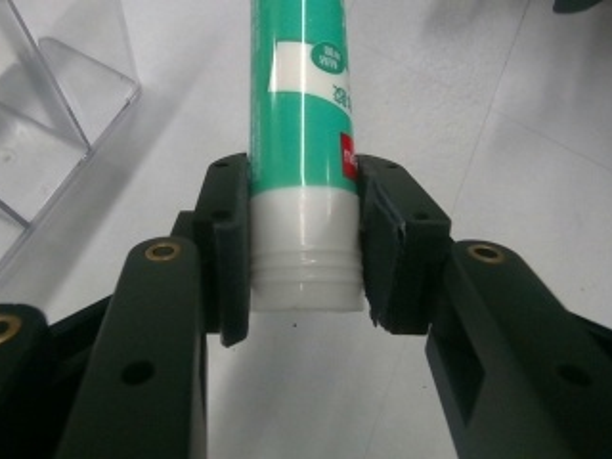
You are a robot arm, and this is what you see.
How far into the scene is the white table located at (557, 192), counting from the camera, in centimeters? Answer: Around 22.0 centimeters.
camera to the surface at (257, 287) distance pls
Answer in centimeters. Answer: Around 8.2 centimeters.
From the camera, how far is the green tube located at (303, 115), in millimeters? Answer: Around 83 millimeters.
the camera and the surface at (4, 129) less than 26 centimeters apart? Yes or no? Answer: Yes.
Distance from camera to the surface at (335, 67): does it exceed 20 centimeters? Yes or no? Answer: No.
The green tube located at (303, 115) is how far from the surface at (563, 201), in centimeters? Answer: Around 18.7 centimeters.
